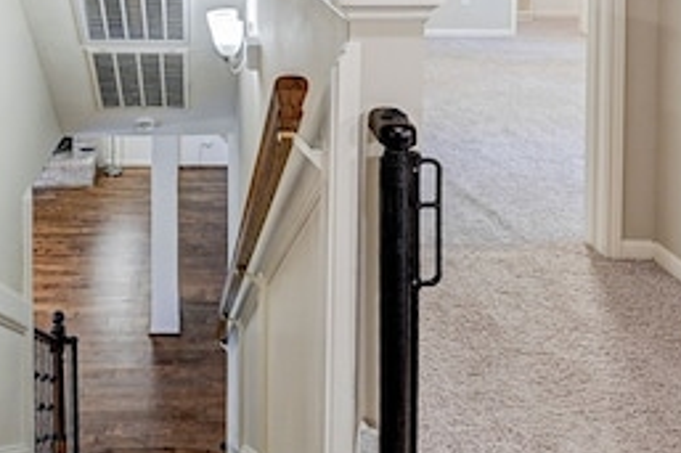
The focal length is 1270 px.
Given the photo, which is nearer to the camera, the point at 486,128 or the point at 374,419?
the point at 374,419

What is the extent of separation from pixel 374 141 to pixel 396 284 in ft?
0.72

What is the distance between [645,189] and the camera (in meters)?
4.03

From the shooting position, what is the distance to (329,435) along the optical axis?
2.08 metres

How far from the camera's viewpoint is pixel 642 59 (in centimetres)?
394

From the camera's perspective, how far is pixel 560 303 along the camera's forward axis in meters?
3.66

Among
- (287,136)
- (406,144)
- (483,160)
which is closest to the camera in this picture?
(406,144)

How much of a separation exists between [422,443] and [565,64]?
18.5ft

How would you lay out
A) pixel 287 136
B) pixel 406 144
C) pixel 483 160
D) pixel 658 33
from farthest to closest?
1. pixel 483 160
2. pixel 658 33
3. pixel 287 136
4. pixel 406 144

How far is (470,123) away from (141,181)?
375 inches

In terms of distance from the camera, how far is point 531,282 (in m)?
3.83

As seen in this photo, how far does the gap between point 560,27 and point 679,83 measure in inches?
301

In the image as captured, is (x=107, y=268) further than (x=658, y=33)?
Yes

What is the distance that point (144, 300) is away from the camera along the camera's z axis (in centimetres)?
1084

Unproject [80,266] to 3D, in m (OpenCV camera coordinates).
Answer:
(-2.43, 0.37, 11.86)

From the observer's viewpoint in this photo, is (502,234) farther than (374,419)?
Yes

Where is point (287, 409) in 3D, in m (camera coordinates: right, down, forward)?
(-0.13, 0.42, 3.01)

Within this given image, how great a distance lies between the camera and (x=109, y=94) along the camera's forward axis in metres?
6.93

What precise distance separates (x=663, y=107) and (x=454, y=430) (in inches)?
59.7

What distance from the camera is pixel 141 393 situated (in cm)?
907

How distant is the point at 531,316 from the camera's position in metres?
3.56

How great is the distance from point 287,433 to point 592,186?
158cm

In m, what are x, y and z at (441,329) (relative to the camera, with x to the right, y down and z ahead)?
(0.26, 0.27, 3.45)
